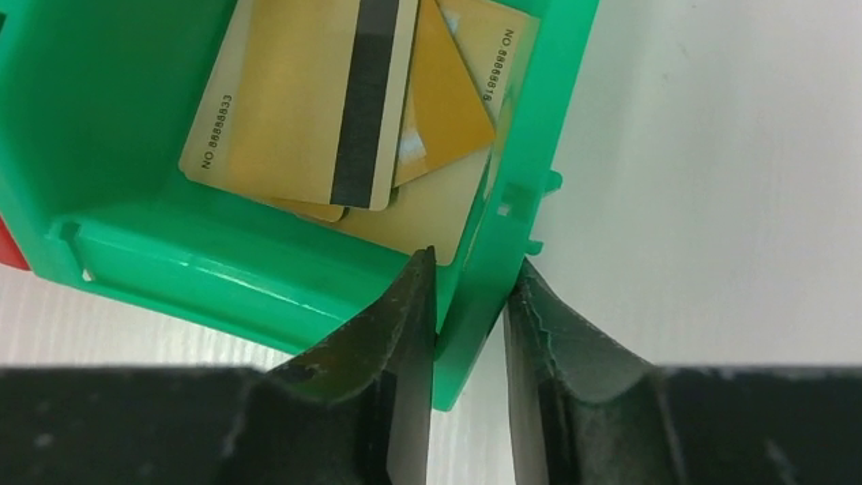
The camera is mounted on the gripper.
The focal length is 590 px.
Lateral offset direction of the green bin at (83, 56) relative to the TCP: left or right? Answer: For alignment with the green bin at (83, 56), the direction of travel is left.
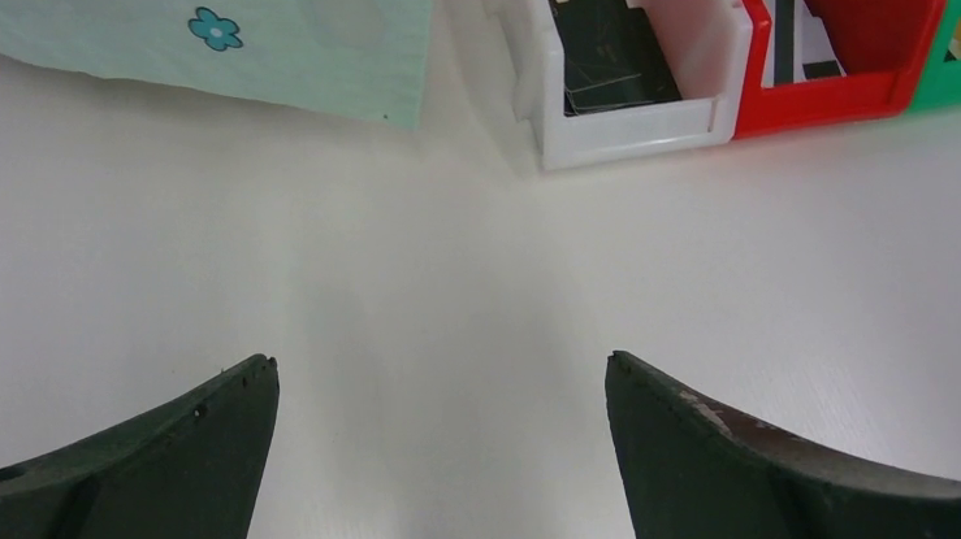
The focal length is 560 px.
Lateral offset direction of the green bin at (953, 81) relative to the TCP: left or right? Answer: For alignment with the green bin at (953, 81), the direction of travel is right.
